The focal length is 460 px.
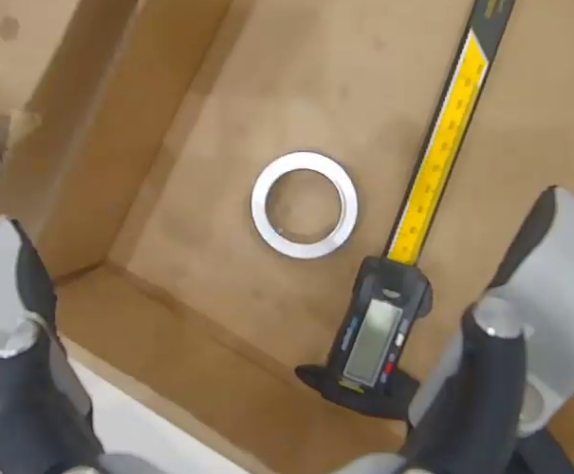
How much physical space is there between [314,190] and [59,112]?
0.390ft

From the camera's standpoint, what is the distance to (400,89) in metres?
0.21

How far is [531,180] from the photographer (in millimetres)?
210

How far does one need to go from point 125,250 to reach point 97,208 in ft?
0.14

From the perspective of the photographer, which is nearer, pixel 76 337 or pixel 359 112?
pixel 76 337

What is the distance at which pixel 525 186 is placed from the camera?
211 mm

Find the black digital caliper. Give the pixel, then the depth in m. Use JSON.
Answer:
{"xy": [454, 115], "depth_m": 0.203}

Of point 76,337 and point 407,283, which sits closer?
point 76,337

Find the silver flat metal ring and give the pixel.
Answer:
[263, 204]

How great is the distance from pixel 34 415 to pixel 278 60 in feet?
0.61

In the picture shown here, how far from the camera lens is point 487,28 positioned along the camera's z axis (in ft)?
0.64

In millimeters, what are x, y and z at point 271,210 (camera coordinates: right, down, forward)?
(-7, -13, 226)

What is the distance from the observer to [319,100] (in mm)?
214

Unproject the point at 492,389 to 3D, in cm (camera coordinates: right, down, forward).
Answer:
(3.3, 2.5, 7.7)

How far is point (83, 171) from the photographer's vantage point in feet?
0.58

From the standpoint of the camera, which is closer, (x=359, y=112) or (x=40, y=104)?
(x=40, y=104)

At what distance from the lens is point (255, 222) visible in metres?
0.22

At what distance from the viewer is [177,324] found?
8.95 inches

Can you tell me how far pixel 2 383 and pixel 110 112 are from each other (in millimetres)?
123
